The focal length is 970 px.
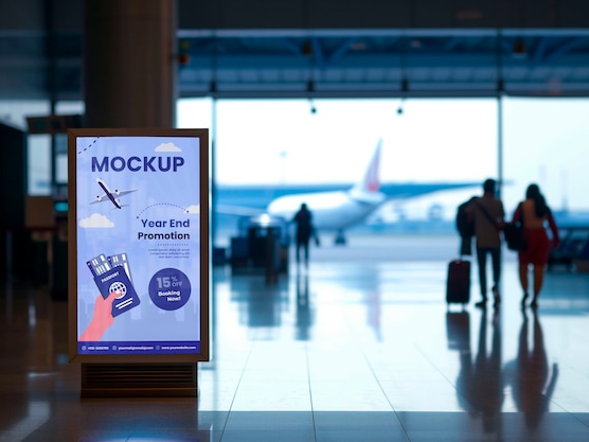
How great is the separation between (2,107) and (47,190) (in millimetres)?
3044

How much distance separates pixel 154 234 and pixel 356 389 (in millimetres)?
1592

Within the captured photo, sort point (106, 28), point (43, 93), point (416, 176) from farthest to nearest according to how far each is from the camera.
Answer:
point (416, 176) → point (43, 93) → point (106, 28)

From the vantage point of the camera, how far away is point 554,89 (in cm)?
2180

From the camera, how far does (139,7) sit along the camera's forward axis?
29.4 feet

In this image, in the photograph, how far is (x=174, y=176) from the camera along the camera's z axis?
222 inches

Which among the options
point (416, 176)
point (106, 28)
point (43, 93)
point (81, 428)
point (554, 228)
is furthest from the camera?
point (416, 176)

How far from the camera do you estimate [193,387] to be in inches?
228

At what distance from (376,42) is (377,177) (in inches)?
830

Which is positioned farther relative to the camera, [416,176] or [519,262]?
[416,176]

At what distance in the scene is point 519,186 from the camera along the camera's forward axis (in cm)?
2158

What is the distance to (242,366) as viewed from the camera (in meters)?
6.95

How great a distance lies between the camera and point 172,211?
5.66m

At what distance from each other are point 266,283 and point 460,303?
5.02 metres

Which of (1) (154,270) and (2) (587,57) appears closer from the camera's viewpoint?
(1) (154,270)

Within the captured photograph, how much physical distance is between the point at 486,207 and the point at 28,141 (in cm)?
999

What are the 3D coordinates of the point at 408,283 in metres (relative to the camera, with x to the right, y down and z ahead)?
(1.88, 1.03, 15.98)

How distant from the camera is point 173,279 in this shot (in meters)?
5.67

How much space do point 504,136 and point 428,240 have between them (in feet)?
88.1

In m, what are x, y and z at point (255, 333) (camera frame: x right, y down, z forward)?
(-0.36, 1.03, 8.88)

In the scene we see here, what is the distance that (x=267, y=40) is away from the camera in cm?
2017

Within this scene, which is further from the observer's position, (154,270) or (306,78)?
(306,78)

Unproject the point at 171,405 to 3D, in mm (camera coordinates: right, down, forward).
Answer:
(-710, 1060, 5554)
